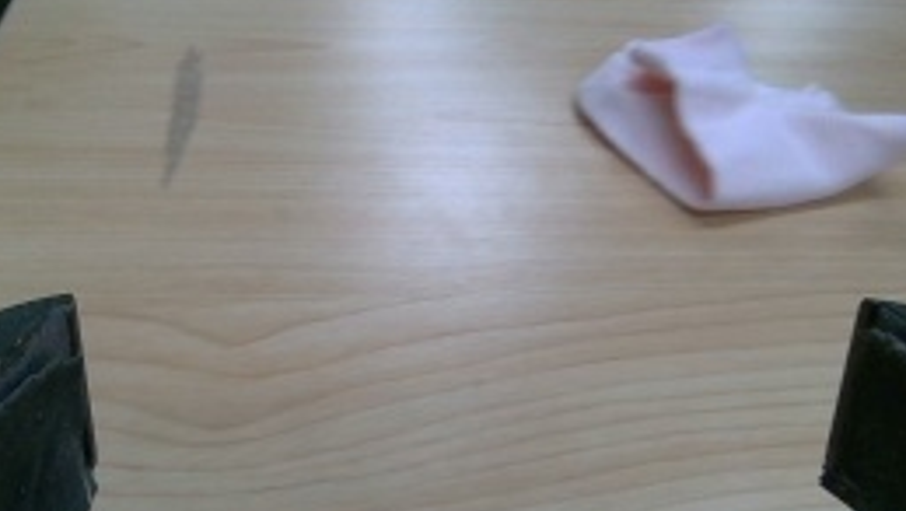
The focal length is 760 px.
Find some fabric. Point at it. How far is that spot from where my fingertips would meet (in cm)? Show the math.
Where the fingertips would meet: at (446, 362), depth ≈ 11.4 cm
Fabric: at (743, 145), depth ≈ 23.8 cm
Ahead = object depth - fingertip depth = 23.8 - 11.4 = 12.4 cm
Right of the fingertips ≈ 10.4 cm
Down from the fingertips ≈ -6.0 cm
Straight-line distance = sqrt(ahead^2 + right^2 + down^2) = sqrt(12.4^2 + 10.4^2 + (-6.0)^2) = 17.3 cm
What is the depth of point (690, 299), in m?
0.210
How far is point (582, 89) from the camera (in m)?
0.278
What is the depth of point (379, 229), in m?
0.222
